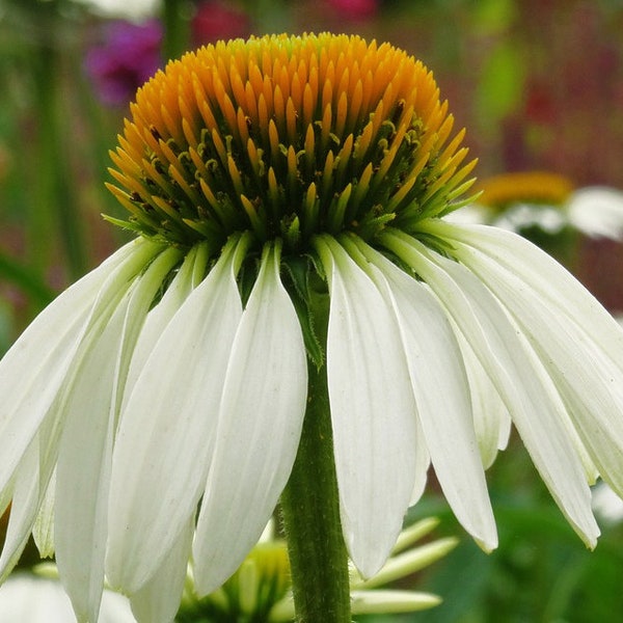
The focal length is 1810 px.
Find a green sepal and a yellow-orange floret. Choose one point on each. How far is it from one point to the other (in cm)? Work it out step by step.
Green sepal: pixel (305, 304), depth ≈ 17.0 cm
Yellow-orange floret: pixel (288, 142), depth ≈ 18.5 cm
Difference across the image ≈ 1.7 cm
Depth difference = 18.5 - 17.0 = 1.5 cm
Total distance = sqrt(difference across the image^2 + depth difference^2) = sqrt(1.7^2 + 1.5^2) = 2.3 cm
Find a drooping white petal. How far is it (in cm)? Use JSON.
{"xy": [95, 439], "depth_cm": 15.8}
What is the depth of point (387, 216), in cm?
17.6
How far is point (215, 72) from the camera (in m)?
0.188
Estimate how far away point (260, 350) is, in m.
0.156
